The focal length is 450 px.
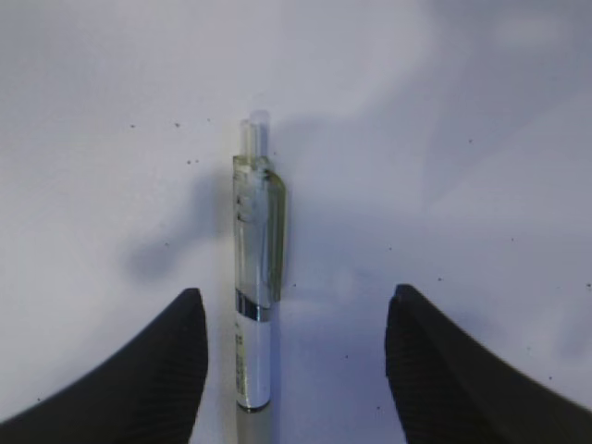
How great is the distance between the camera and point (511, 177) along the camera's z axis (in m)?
0.147

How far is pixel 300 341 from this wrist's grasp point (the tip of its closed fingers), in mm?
44

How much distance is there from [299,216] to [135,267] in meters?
0.057

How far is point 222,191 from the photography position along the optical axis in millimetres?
146

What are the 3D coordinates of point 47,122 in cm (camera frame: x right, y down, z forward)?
(-7.7, -2.5, 14.1)

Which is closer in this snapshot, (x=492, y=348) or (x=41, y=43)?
(x=41, y=43)

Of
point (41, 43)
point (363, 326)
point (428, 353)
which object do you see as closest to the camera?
point (428, 353)

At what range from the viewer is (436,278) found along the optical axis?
0.507 ft

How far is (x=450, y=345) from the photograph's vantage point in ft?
0.285

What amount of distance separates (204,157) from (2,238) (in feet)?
0.237

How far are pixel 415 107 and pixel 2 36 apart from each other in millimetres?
126

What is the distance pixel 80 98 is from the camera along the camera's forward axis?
0.139m

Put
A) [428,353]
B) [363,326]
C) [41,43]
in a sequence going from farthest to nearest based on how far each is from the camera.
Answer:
[363,326] > [41,43] > [428,353]

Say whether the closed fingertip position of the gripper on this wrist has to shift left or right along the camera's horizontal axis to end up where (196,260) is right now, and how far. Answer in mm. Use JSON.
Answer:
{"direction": "left", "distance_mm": 33}

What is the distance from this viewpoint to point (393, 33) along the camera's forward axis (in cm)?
13.7

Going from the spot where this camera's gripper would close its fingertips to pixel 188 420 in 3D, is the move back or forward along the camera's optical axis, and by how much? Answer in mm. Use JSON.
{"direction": "back", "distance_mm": 19}

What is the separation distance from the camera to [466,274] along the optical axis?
15.4 centimetres

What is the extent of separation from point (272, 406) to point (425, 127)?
110 mm

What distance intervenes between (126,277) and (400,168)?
0.098 metres

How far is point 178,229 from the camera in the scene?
0.149m

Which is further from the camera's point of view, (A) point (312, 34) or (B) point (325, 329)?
(B) point (325, 329)

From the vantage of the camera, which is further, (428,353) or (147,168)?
(147,168)

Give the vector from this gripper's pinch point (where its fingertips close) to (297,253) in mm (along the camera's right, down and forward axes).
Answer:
(1, -9, 31)

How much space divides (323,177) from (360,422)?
3.63 inches

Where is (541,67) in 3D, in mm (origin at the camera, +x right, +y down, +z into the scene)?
(74, -42, 140)

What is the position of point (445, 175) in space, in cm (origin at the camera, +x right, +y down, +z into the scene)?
(4.7, -0.9, 14.6)

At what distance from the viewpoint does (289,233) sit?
0.150 meters
